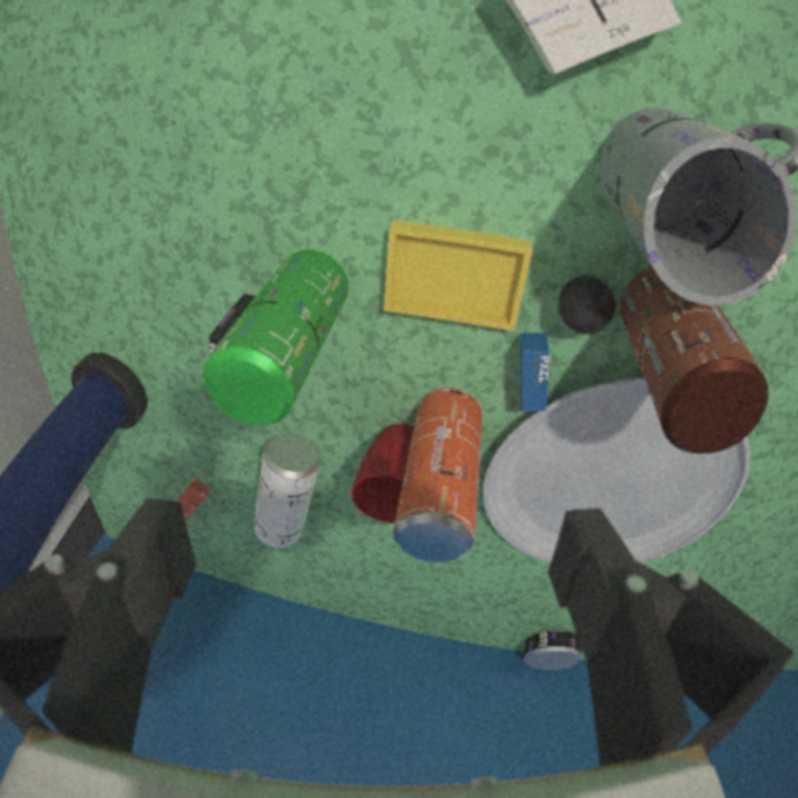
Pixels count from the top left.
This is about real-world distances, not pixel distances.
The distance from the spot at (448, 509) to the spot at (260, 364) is 5.7 in.
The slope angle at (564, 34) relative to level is 0 deg.
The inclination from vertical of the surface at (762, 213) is 0 deg.
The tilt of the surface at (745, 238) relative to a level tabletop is 90 deg.
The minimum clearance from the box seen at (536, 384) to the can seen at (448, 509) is 1.3 in.
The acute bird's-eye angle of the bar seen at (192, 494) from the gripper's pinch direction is 53 deg.
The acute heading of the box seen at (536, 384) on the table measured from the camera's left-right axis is 82 deg.
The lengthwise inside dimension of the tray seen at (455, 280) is 3.3 in.
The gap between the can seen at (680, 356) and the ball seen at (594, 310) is 0.3 in.
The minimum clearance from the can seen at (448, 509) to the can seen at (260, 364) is 3.9 in.
